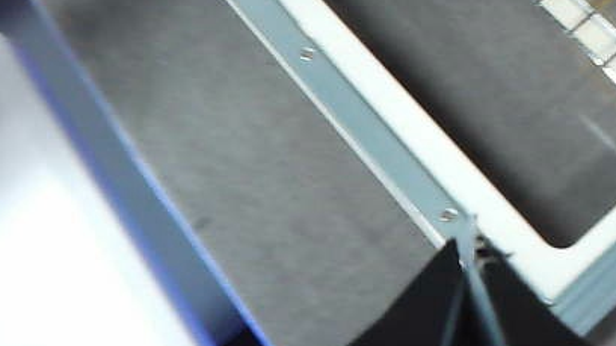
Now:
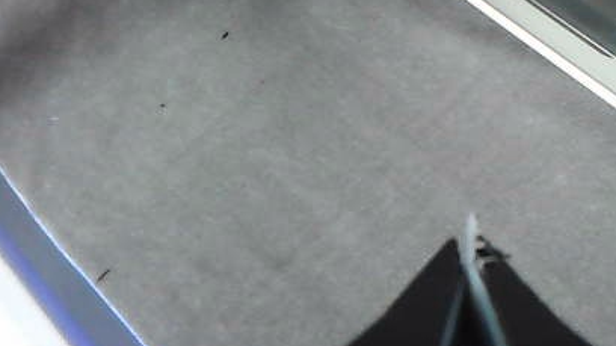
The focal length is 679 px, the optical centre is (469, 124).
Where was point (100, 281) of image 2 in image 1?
[198, 230]
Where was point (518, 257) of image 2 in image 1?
[613, 262]
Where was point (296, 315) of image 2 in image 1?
[384, 289]
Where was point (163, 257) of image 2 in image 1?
[259, 214]
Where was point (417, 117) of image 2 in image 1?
[522, 107]
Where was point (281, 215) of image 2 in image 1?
[378, 188]
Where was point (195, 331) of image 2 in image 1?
[284, 291]
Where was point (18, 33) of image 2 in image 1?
out of view
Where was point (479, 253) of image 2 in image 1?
on the gripper
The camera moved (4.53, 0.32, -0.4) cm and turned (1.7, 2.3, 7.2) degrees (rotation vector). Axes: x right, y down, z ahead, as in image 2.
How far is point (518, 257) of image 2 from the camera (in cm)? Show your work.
Same point in image 1: (613, 262)
Lens distortion: small
Corrected for the turn = (613, 262) rotated by (-1.7, -2.3, -7.2) degrees = (603, 264)
Disparity in x = 603 - 518 = 85 px
Pixels from centre = 603 - 469 = 134 px
Depth = (focal length * move right - pixels from centre * move ahead) / disparity = (679 * 4.53 - 134 * (-0.4)) / 85 = (3075.87 - (-53.6)) / 85 = 3129.47 / 85 = 36.8 cm
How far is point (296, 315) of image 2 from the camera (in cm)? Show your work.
Same point in image 1: (384, 289)
Lens distortion: small
Corrected for the turn = (384, 289) rotated by (-1.7, -2.3, -7.2) degrees = (378, 323)
Disparity in x = 378 - 296 = 82 px
Pixels from centre = 378 - 469 = -91 px
Depth = (focal length * move right - pixels from centre * move ahead) / disparity = (679 * 4.53 - (-91) * (-0.4)) / 82 = (3075.87 - 36.4) / 82 = 3039.47 / 82 = 37.1 cm
